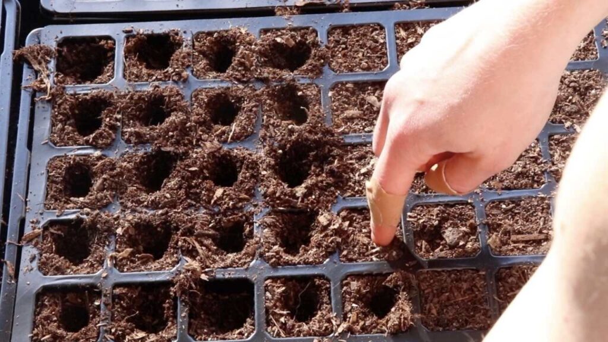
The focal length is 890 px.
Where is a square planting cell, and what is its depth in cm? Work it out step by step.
Pixel: (298, 237)
Edge pixels: (262, 240), (336, 234)
Span in the image = √((336 − 262)² + (240 − 234)²) = 74 px
True span ≈ 3.9 cm
Distance from the camera = focal length × true span / span in the image = 890 × 3.9 / 74 = 46.9 cm
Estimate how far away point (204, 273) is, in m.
0.454
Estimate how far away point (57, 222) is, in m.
0.469
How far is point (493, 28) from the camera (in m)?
0.378
